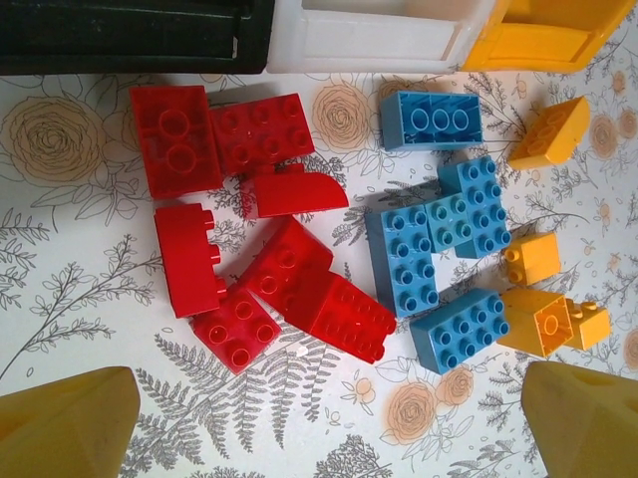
Prompt: From the camera's view, if the gripper moved a little leftward, would the space between it and the red lego at 171,114 get smaller or larger? Answer in JSON.
Response: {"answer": "smaller"}

Prompt: Which piece, right or left, would the small blue brick at 460,329 land in if the picture were sliced top to bottom at a point between the red lego at 171,114 and the small blue brick at 460,329? Answer in JSON.
Response: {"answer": "right"}

